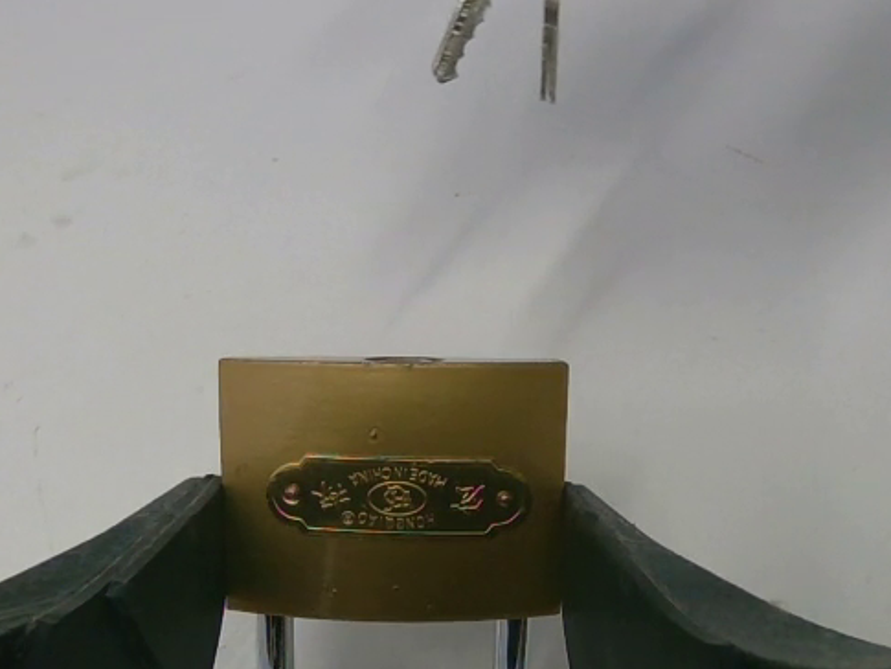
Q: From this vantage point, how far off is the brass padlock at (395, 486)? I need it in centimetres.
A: 13.6
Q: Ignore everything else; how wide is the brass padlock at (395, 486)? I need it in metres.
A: 0.065
